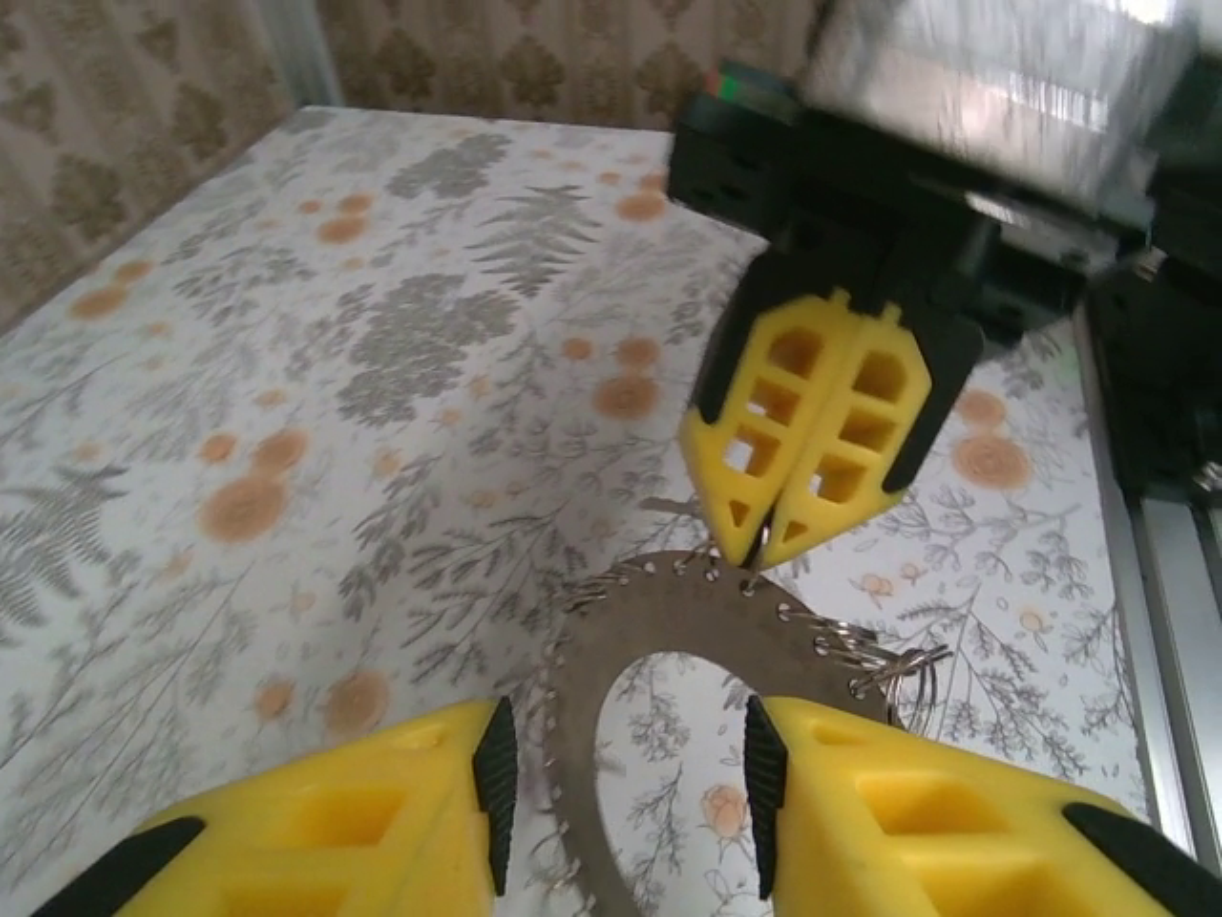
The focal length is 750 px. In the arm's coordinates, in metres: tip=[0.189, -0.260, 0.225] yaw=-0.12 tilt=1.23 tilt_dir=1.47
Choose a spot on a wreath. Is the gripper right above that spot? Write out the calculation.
Wreath: pixel (678, 608)
Going straight down, the gripper lands: below the image
Offset right in the image ≈ 0.008 m
Offset up in the image ≈ 0.064 m
Image right, in the arm's axes = (cos(yaw), sin(yaw)) = (cos(-0.12), sin(-0.12)) = (0.993, -0.120)
Image up, in the arm's axes = (-sin(yaw), cos(yaw)) = (0.120, 0.993)
Move = offset right × image right + offset up × image up = 0.008 × (0.993, -0.120) + 0.064 × (0.120, 0.993) = (0.016, 0.063) m
Target = tip + move = (0.189, -0.260) + (0.016, 0.063) = (0.205, -0.197) m
Distance to move = √(0.016² + 0.063²) = 0.065 m
Lined up (within 0.02 m)? 0.065 ≥ 0.02, so no
